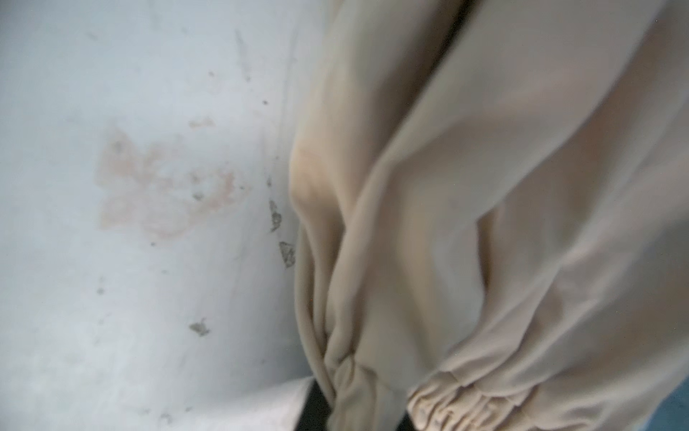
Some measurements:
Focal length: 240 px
[request] Next: depth of point <289, 405> minus depth of point <83, 385>. I need it in inches.
[reply] 1 in
[request] Tell me how far into the scene point <340, 375> sits, measured from the camera.
A: 5 in
B: 3 in
[reply] B
[request] i need the depth for point <273, 135>
A: 1 in
B: 3 in
[reply] B
[request] Give me the range from the camera to point <186, 384>. I need it in inches.
[reply] 3 in
[request] What is the distance between the camera and point <196, 321>, in inches?
[reply] 3 in
[request] how far between point <186, 384> and point <340, 375>
A: 2 in
B: 1 in
[reply] A
